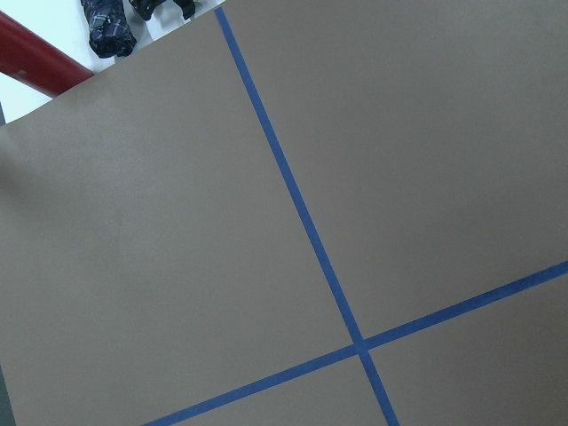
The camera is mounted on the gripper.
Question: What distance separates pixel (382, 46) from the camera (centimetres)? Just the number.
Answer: 42.2

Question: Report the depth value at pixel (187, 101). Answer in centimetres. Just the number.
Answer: 46.6

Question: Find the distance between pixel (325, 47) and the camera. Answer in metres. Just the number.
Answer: 0.436

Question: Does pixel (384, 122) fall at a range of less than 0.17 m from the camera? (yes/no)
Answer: no

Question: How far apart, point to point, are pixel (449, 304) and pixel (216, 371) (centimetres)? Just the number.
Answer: 23.8

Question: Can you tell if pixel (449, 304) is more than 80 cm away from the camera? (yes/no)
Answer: no

